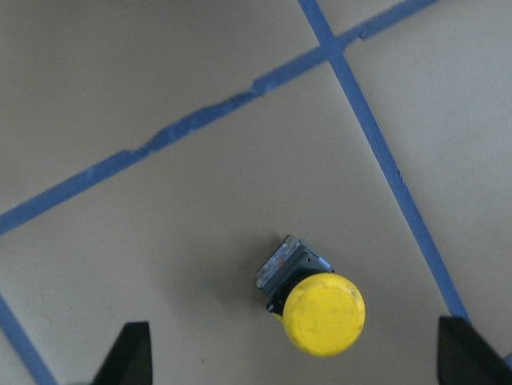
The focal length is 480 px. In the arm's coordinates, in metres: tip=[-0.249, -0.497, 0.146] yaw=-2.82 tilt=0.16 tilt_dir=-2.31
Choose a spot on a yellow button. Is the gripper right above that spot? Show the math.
Yellow button: pixel (326, 307)
Spot straight below the gripper: (245, 247)
Gap right in the image ~ 0.028 m
Gap up in the image ~ -0.013 m
Image right, in the arm's axes = (cos(yaw), sin(yaw)) = (cos(-2.82), sin(-2.82)) = (-0.949, -0.316)
Image up, in the arm's axes = (-sin(yaw), cos(yaw)) = (0.316, -0.949)
Move = gap right * image right + gap up * image up = 0.028 * (-0.949, -0.316) + (-0.013) * (0.316, -0.949) = (-0.031, 0.003) m
New position = tip + move = (-0.249, -0.497) + (-0.031, 0.003) = (-0.280, -0.494) m
Distance to move = sqrt((-0.031)**2 + 0.003**2) = 0.031 m
Lined up (within 0.02 m)? 0.031 >= 0.02, so no
